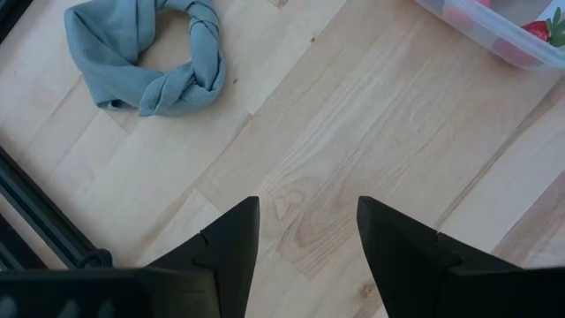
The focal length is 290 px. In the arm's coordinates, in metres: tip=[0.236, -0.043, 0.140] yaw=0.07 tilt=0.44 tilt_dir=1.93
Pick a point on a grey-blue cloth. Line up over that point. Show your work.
Grey-blue cloth: pixel (109, 25)
Spot straight below the gripper: (318, 194)
Gap right in the picture ≈ -0.203 m
Gap up in the picture ≈ 0.165 m
Picture right, in the arm's axes = (cos(yaw), sin(yaw)) = (cos(0.07), sin(0.07)) = (0.998, 0.070)
Picture up, in the arm's axes = (-sin(yaw), cos(yaw)) = (-0.070, 0.998)
Move = gap right × picture right + gap up × picture up = -0.203 × (0.998, 0.070) + 0.165 × (-0.070, 0.998) = (-0.214, 0.150) m
Goal = tip + move = (0.236, -0.043) + (-0.214, 0.150) = (0.022, 0.107) m
Distance to move = √((-0.214)² + 0.150²) = 0.261 m
Lined up before moving (within 0.02 m)? 0.261 ≥ 0.02, so no
